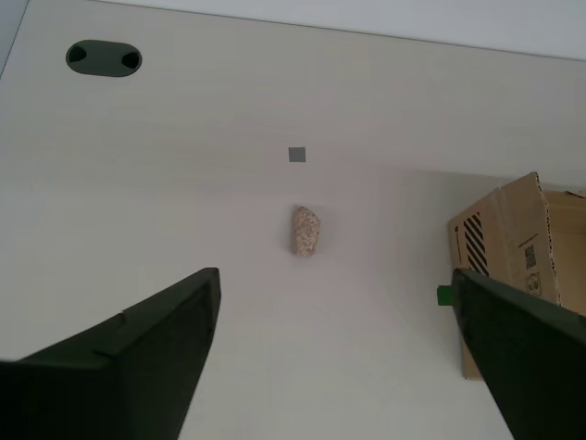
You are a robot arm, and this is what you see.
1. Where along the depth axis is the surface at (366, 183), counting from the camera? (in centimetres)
Maybe 48.3 cm.
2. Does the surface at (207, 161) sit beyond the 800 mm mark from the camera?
nope
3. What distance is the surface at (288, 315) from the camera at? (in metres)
Estimated at 0.417 m.
